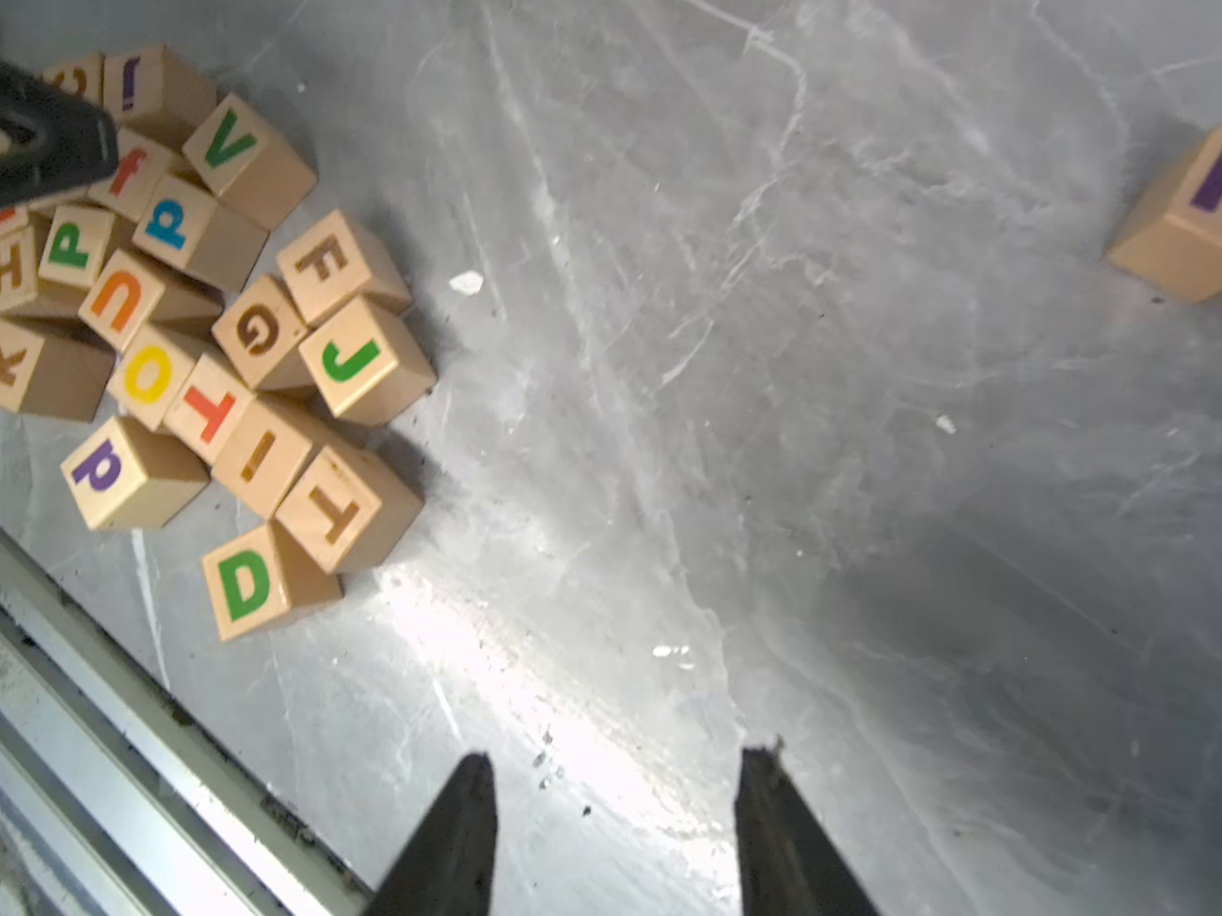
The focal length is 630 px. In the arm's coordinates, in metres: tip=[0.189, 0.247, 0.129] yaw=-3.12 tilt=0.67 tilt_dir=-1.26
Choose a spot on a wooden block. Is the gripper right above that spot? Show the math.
Wooden block: pixel (132, 471)
Where the gripper would land: (681, 658)
Error right in the image ≈ -0.197 m
Error up in the image ≈ 0.058 m
Image right, in the arm's axes = (cos(yaw), sin(yaw)) = (cos(-3.12), sin(-3.12)) = (-1.000, -0.022)
Image up, in the arm's axes = (-sin(yaw), cos(yaw)) = (0.022, -1.000)
Move = error right × image right + error up × image up = -0.197 × (-1.000, -0.022) + 0.058 × (0.022, -1.000) = (0.198, -0.054) m
Goal = tip + move = (0.189, 0.247) + (0.198, -0.054) = (0.387, 0.193) m
Length of the move = √(0.198² + (-0.054)²) = 0.205 m
Lined up (within 0.02 m)? 0.205 ≥ 0.02, so no
